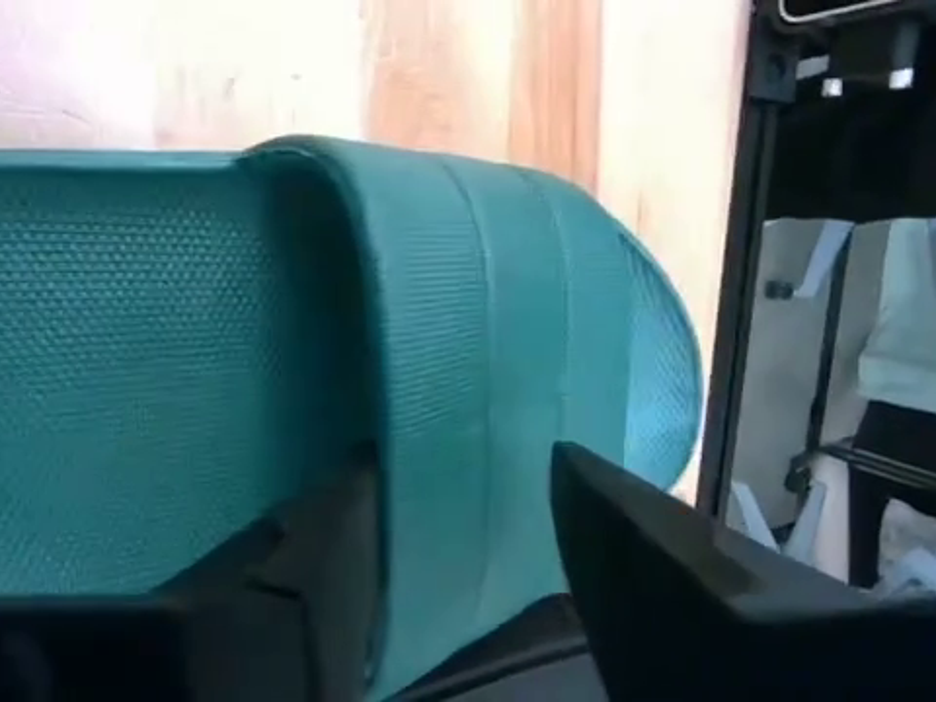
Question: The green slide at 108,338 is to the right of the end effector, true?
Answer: Nope

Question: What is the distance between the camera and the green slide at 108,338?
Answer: 9.5 cm

